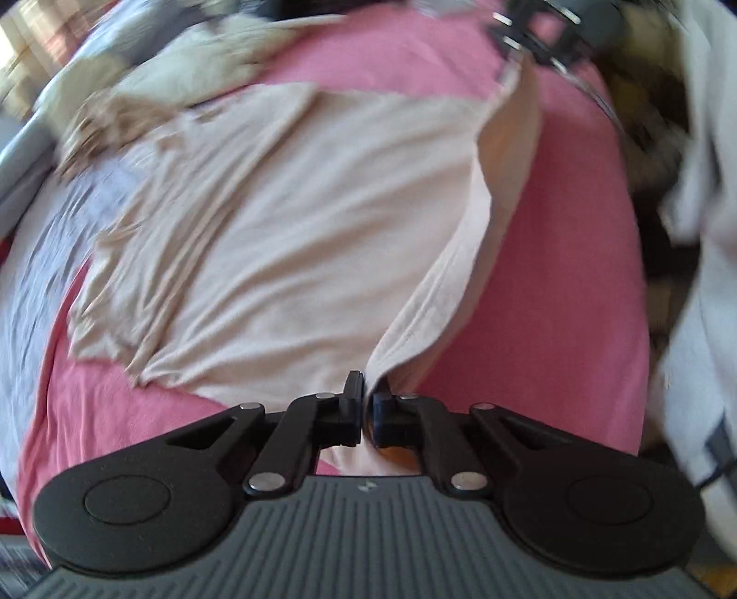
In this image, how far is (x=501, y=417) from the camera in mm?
86

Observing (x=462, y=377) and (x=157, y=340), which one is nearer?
(x=462, y=377)

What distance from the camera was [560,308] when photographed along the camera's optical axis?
209 millimetres

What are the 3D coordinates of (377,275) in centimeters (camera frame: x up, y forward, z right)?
(1.6, 22.5, 0.6)

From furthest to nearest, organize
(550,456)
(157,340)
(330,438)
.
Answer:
(157,340)
(330,438)
(550,456)

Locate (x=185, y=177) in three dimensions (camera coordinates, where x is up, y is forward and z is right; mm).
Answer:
(147, 352, -221)

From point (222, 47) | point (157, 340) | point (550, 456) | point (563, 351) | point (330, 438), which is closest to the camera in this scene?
point (550, 456)

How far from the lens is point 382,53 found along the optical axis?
396 mm

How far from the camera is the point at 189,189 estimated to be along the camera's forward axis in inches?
13.33

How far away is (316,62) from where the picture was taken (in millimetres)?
420

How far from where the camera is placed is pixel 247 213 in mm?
280

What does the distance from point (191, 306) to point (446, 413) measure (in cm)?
22.4

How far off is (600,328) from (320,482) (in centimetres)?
21.7

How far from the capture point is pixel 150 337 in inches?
9.99

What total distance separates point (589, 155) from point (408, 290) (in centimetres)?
23.5

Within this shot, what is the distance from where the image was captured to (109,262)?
30.3cm

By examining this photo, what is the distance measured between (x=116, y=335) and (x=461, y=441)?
33.3cm

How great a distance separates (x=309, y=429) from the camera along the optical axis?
83mm

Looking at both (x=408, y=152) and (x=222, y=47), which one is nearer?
(x=408, y=152)

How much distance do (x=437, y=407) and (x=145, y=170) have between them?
0.488 m

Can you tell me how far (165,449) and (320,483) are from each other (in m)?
0.037

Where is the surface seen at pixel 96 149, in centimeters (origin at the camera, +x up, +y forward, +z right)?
(28.5, 44.8, -51.7)

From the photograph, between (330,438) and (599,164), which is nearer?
(330,438)
